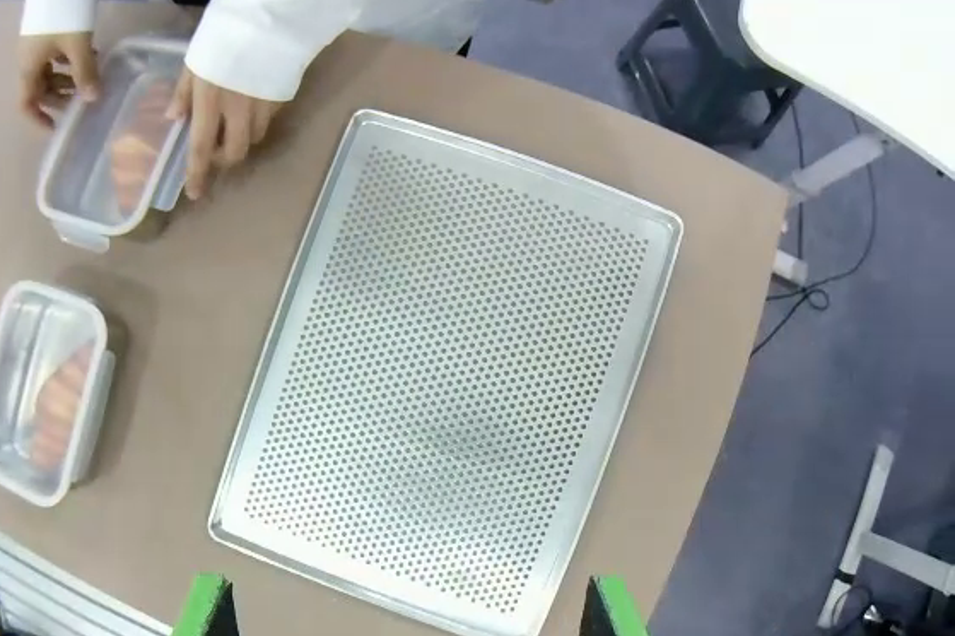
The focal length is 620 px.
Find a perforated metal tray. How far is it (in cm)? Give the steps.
Location: (451, 375)
Endpoints: (364, 599), (525, 156)
Apparent size = sqrt((525 - 364)^2 + (599 - 156)^2) = 471 px
True size ≈ 41.3 cm
Depth = focal length * true size / apparent size = 620 * 41.3 / 471 = 54.4 cm
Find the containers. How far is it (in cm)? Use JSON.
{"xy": [41, 392], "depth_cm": 51.1}
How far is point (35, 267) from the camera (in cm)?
55.0
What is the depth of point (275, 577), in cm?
54.0
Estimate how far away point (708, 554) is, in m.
1.378
